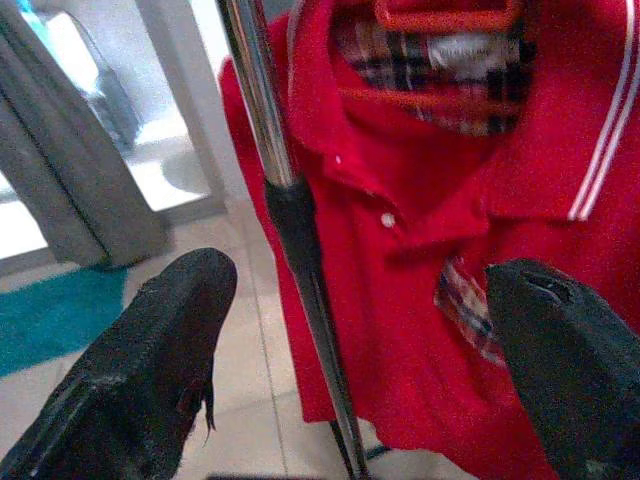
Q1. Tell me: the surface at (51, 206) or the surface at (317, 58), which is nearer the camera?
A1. surface at (317, 58)

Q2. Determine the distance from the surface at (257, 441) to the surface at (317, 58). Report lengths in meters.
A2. 0.846

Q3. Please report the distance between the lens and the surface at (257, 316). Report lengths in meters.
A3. 1.100

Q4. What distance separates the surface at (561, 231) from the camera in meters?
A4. 0.267

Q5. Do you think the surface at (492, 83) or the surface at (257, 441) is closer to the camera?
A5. surface at (492, 83)

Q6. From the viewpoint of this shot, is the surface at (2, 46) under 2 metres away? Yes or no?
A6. yes

